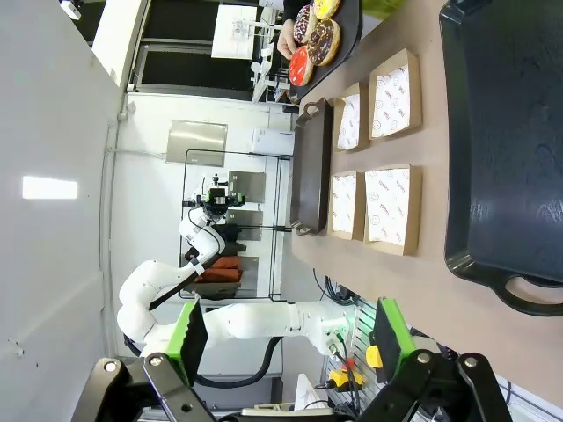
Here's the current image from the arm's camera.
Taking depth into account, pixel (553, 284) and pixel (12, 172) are two hundred forty-eight centimetres apart.
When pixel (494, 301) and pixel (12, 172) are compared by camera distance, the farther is pixel (12, 172).
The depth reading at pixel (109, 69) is three hundred fifty centimetres.
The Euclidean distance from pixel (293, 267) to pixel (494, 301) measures three hundred seventy-three centimetres.
